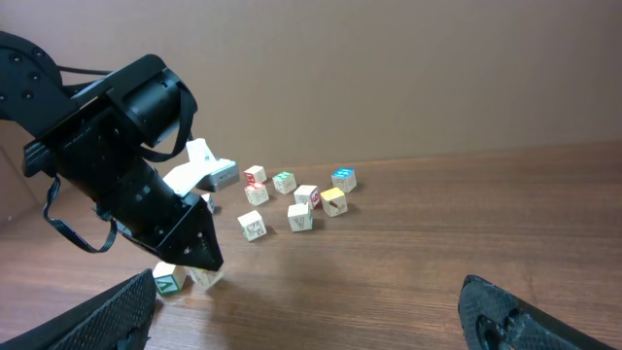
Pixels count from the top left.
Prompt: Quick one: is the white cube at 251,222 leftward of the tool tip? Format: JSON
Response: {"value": true}

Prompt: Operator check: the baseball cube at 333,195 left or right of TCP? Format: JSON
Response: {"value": "right"}

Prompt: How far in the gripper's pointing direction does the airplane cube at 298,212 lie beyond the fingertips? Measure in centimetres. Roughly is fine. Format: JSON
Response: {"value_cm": 32}

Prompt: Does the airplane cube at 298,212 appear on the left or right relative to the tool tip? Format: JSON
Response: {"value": "left"}

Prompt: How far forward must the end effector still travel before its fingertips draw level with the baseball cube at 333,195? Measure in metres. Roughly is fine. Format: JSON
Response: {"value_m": 0.35}

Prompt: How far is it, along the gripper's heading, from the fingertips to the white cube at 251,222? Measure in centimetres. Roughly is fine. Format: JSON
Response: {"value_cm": 31}

